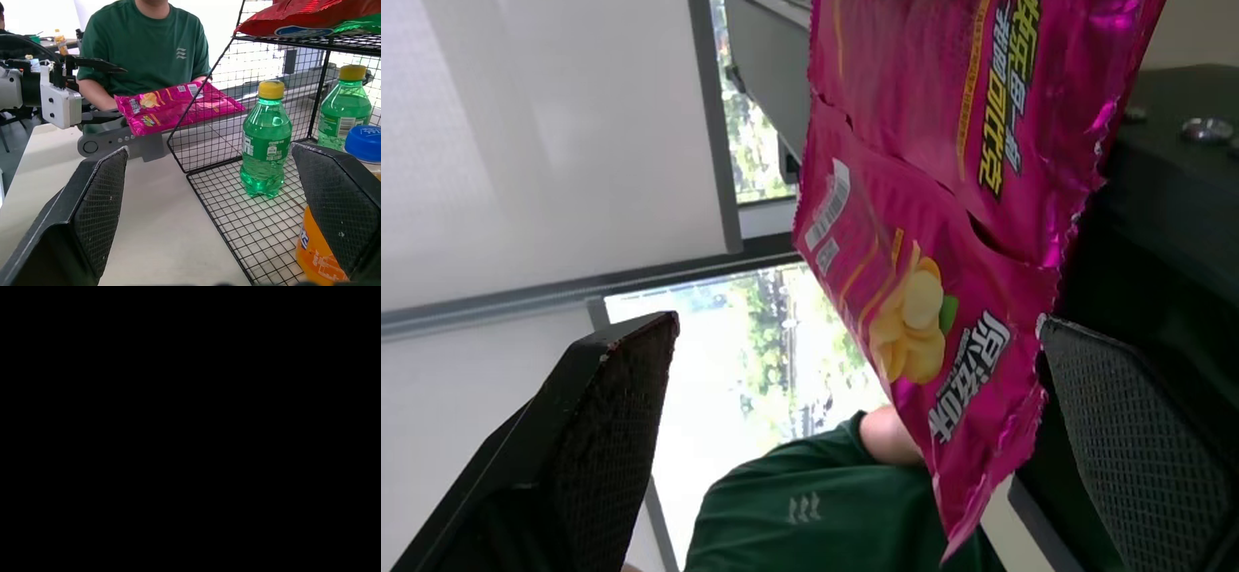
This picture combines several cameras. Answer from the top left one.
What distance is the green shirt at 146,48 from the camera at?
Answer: 32.2 in
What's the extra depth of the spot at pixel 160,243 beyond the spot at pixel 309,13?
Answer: 4.4 in
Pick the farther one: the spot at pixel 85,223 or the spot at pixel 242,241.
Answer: the spot at pixel 242,241
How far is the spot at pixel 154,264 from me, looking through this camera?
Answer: 10.1 in
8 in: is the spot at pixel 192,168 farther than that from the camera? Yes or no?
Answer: yes
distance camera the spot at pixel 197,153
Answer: 17.7 in
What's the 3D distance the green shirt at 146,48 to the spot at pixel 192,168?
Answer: 22.6 in
